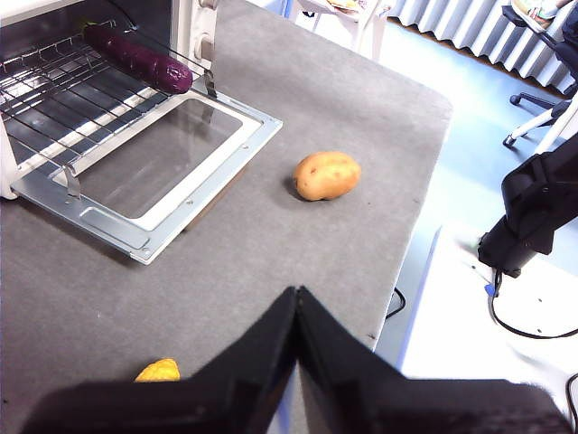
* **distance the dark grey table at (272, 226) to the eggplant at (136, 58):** 247 mm.
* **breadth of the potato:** 61 mm.
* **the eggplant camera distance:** 466 mm.
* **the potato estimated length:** 90 mm.
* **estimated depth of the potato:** 520 mm.
